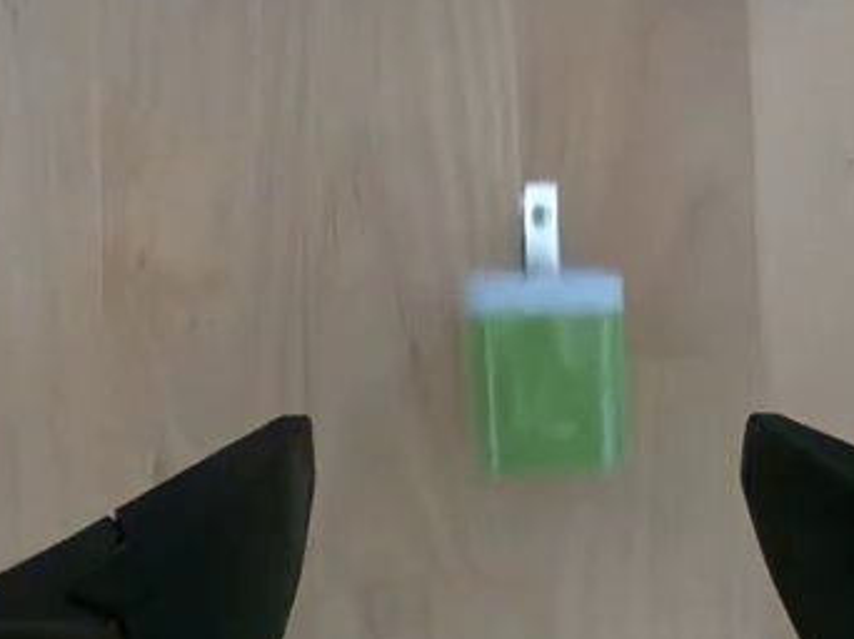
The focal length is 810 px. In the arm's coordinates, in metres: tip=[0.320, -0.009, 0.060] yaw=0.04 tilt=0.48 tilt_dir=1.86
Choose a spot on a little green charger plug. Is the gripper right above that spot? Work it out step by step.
Little green charger plug: at (548, 355)
Spot straight below the gripper: (531, 432)
Offset right in the image ≈ 0.004 m
Offset up in the image ≈ 0.014 m
Image right, in the arm's axes = (cos(yaw), sin(yaw)) = (cos(0.04), sin(0.04)) = (0.999, 0.040)
Image up, in the arm's axes = (-sin(yaw), cos(yaw)) = (-0.040, 0.999)
Move = offset right × image right + offset up × image up = 0.004 × (0.999, 0.040) + 0.014 × (-0.040, 0.999) = (0.003, 0.014) m
Goal = tip + move = (0.320, -0.009) + (0.003, 0.014) = (0.323, 0.005) m
Length of the move = √(0.003² + 0.014²) = 0.014 m
Lined up (within 0.02 m)? 0.014 < 0.02, so yes
